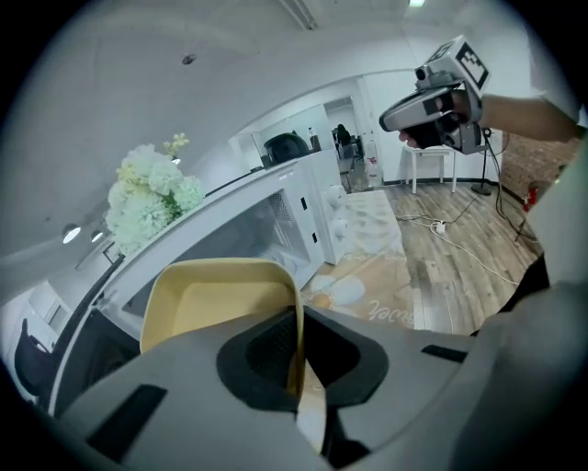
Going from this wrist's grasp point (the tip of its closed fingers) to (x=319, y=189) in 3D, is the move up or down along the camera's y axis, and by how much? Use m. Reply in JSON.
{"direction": "up", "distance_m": 0.137}

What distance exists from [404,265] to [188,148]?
5.873 metres

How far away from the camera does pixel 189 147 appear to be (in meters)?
3.472

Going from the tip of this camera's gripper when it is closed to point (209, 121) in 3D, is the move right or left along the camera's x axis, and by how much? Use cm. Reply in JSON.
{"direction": "left", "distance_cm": 242.2}

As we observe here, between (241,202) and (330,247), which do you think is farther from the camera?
(330,247)

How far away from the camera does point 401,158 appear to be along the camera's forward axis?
83.58 inches

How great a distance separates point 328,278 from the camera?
0.326 metres

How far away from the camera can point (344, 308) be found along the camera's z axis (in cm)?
26.0

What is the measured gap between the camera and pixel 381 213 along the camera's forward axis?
0.479m

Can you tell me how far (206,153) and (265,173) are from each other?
16.996ft

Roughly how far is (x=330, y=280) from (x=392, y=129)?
310 mm

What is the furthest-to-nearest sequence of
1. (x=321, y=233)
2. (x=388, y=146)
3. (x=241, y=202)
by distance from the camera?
(x=388, y=146) > (x=321, y=233) > (x=241, y=202)

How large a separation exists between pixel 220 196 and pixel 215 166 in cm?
524.7

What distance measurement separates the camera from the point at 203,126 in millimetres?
2914

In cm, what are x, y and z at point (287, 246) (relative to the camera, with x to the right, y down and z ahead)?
(-2.5, 2.7, 36.7)

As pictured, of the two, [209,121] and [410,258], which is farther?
[209,121]

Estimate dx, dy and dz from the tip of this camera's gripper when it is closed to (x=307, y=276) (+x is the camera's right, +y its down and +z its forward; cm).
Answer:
(1.8, 4.2, 21.7)

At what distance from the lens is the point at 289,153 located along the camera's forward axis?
71.2 centimetres

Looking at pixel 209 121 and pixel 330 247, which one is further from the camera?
pixel 209 121

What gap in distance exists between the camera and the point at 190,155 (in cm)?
372.4

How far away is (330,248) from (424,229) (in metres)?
1.709

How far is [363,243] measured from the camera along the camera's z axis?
38.8 cm

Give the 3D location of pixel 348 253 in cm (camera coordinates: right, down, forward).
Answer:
(14.5, 4.6, 37.4)

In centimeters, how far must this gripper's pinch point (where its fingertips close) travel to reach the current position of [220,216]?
13.9

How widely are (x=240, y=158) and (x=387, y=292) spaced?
192.19 inches

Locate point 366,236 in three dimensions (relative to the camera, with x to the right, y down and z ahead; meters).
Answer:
(0.217, 0.000, 0.408)

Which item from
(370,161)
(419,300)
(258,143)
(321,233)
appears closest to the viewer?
(321,233)
